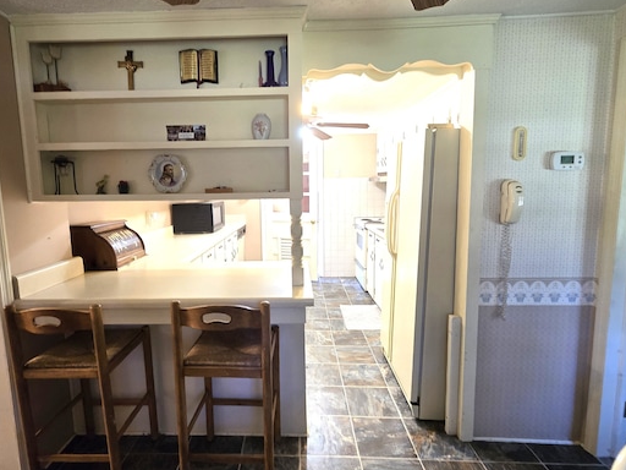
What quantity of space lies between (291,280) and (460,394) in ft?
3.72

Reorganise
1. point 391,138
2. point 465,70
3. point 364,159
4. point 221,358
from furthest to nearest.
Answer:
point 364,159
point 391,138
point 465,70
point 221,358

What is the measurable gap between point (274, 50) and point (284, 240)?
371cm

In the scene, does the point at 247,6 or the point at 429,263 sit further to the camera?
the point at 429,263

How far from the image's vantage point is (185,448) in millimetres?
1410

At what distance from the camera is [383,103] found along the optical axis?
304 centimetres

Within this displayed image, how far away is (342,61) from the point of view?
1.60 metres

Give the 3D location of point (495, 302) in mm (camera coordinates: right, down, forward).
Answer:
(963, 358, 1824)

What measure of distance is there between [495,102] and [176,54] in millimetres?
1612

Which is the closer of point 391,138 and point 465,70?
point 465,70

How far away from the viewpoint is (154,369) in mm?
1777

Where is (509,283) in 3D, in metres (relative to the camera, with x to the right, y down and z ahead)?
(1.02, 0.25, 1.81)

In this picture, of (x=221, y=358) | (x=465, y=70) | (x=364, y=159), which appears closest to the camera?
(x=221, y=358)

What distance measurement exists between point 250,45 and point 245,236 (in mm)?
3624

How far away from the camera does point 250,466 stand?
1.65 meters

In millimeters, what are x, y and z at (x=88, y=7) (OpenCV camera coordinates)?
(-1006, -1015, 1371)

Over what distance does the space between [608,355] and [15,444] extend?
2.89 meters

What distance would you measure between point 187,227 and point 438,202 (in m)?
2.59

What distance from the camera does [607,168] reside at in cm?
171

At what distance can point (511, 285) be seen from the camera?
181cm

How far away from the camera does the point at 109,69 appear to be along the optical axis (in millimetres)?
1580

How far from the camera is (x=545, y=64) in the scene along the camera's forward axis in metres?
1.66

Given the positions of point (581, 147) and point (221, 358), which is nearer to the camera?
point (221, 358)
